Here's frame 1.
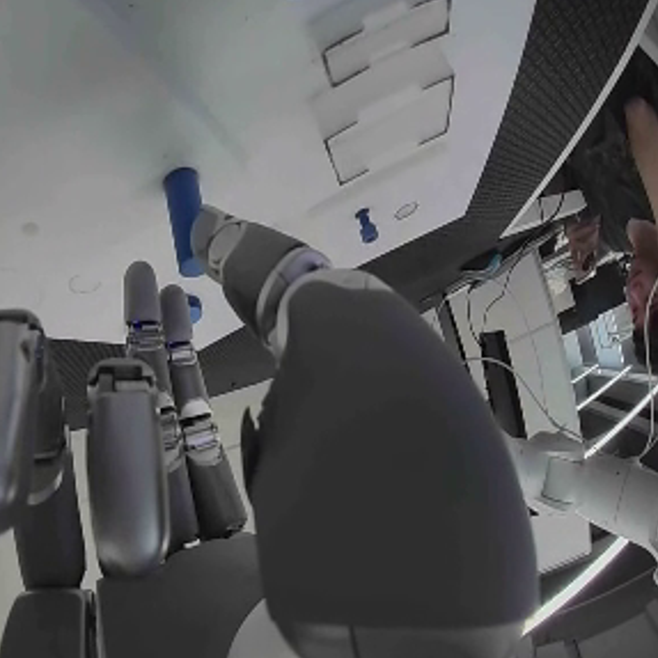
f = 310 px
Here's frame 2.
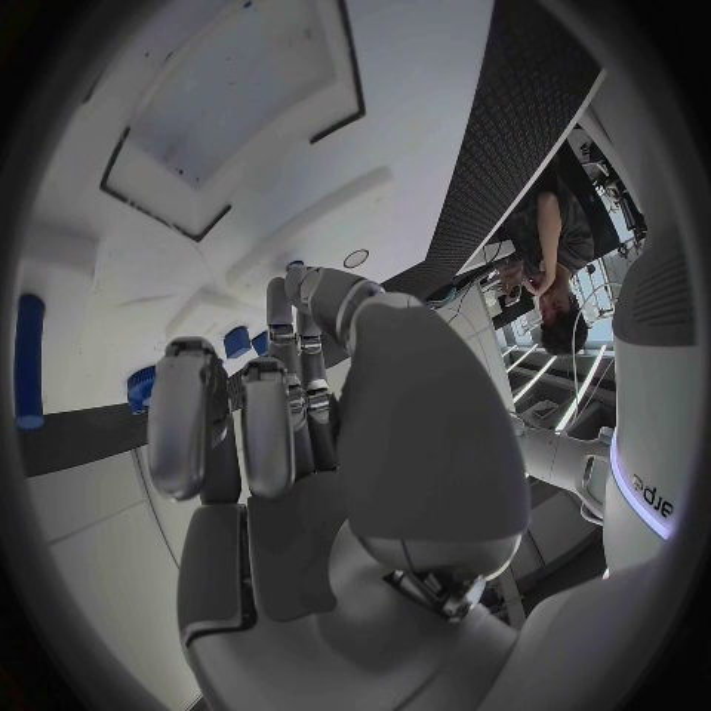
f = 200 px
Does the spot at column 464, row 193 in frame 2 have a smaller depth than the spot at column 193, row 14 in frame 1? Nope
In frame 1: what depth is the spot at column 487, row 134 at 8.4 inches
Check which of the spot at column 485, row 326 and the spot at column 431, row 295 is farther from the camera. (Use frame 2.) The spot at column 485, row 326
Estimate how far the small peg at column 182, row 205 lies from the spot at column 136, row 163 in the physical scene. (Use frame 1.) 1.2 inches
